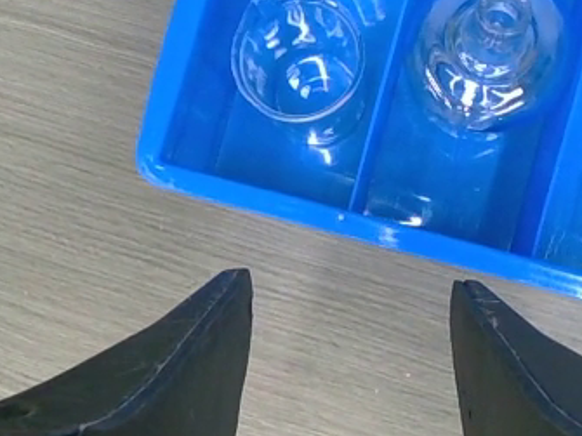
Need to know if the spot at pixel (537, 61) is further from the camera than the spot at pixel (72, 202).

no

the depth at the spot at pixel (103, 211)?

around 15.0 in

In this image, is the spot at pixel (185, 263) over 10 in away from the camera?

yes

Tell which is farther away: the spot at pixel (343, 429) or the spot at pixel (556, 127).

the spot at pixel (343, 429)

